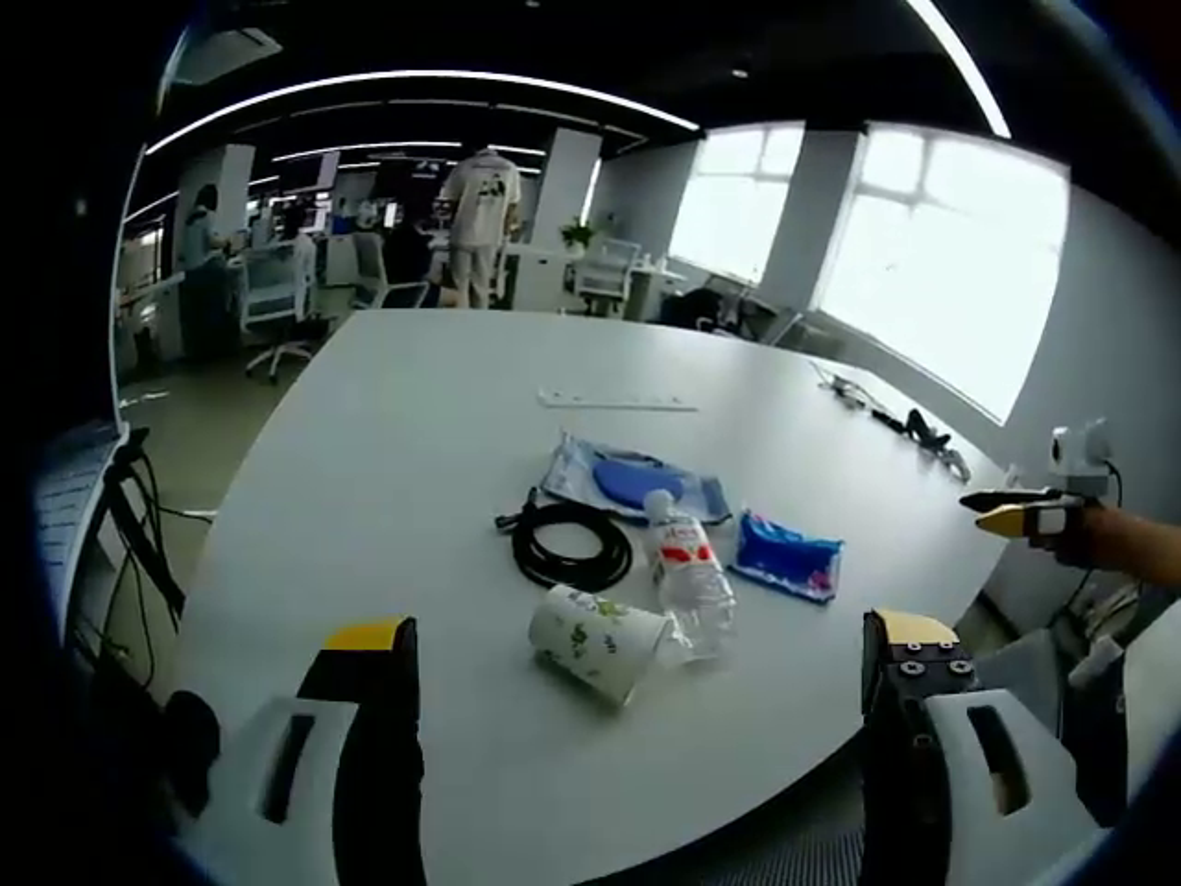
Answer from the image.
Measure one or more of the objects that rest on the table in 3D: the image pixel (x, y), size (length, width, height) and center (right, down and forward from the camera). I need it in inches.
- floral paper cup: [608, 645], [3.2, 2.1, 2.5], [-0.1, 5.6, 9.7] in
- clear plastic bottle: [694, 591], [6.5, 1.8, 2.2], [2.8, 4.4, 13.0] in

